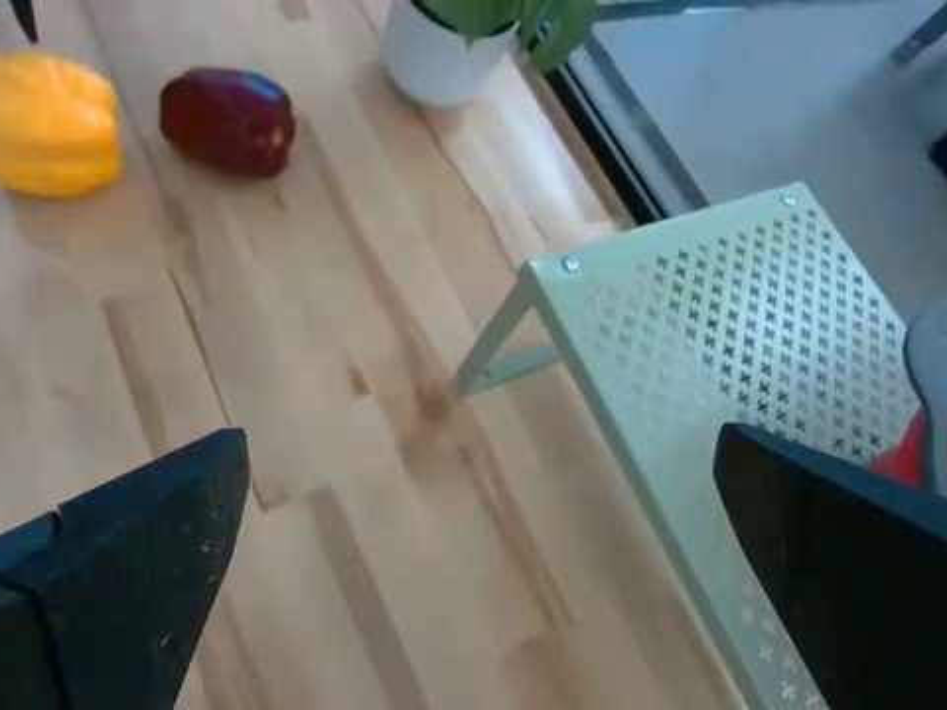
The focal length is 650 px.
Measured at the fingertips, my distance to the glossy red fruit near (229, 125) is 35.9 centimeters.
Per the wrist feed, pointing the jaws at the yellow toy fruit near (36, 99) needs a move up.
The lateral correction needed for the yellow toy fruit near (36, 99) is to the left.
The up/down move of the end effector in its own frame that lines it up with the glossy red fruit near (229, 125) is 4.6 centimeters up.
